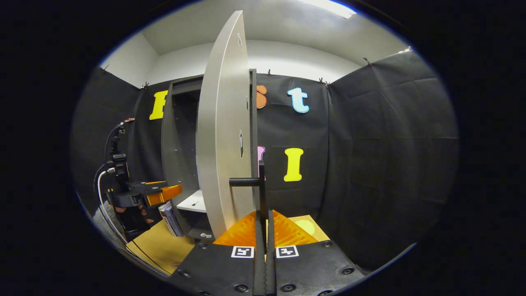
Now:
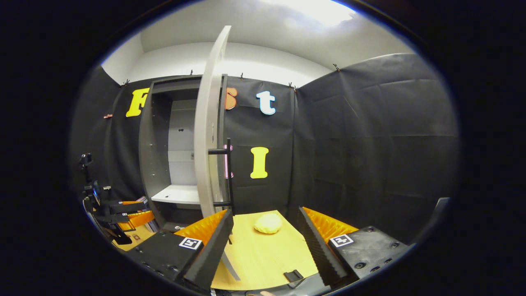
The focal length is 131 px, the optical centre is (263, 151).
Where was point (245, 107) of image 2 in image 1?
[276, 105]
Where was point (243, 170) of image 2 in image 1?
[277, 173]
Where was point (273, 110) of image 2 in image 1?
[306, 108]
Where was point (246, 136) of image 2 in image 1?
[279, 136]
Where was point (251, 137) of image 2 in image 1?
[285, 137]
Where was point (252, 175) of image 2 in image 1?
[286, 178]
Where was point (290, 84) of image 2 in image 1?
[321, 80]
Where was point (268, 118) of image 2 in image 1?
[302, 117]
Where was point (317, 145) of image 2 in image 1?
[355, 146]
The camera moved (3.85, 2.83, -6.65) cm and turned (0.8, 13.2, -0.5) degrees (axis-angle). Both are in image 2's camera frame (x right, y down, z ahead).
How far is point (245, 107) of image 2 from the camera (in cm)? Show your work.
In image 1: (276, 105)
Lens distortion: too large to triangulate
Depth by eye ≈ 106.8 cm
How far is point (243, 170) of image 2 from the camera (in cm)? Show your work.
In image 1: (277, 173)
Lens distortion: small
With the camera's turn undone = (277, 173) rotated by (-0.8, -13.2, 0.5) degrees = (246, 175)
Shift in y = 175 - 170 = 5 px, too small to triangulate
Depth by eye ≈ 109.2 cm
